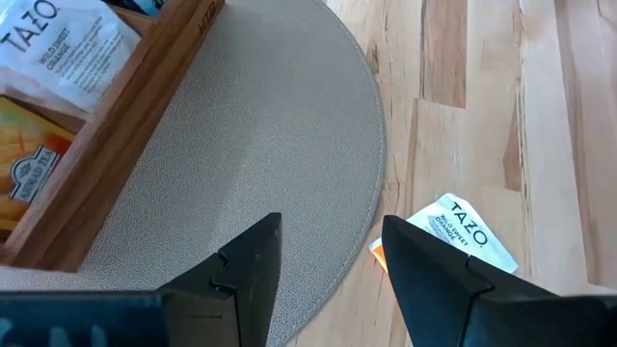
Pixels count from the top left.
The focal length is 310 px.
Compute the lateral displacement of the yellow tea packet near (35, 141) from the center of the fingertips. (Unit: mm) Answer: left 166 millimetres
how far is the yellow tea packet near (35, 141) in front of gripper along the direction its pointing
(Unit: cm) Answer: 7.4 centimetres
